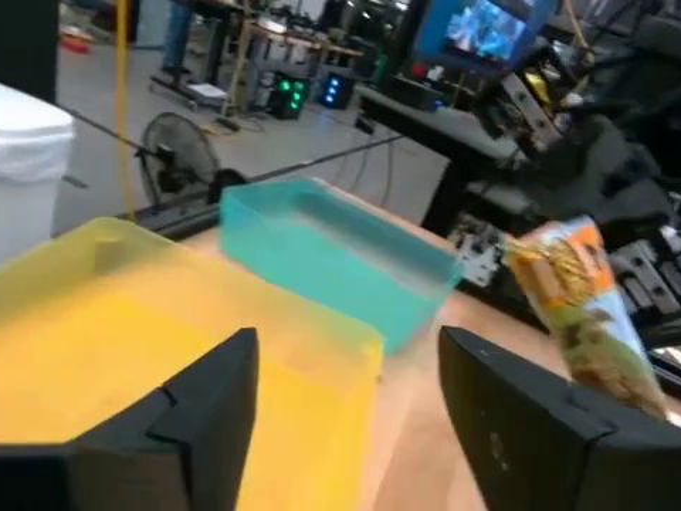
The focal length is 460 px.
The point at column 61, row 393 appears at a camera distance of 29.9 centimetres.
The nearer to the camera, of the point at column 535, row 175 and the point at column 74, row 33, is the point at column 535, row 175.
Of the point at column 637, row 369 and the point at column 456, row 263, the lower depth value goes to the point at column 637, row 369.
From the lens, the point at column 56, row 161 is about 133.9 centimetres away.
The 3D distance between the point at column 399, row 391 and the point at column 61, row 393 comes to 28.3 centimetres.
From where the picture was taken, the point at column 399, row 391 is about 43.5 centimetres away.
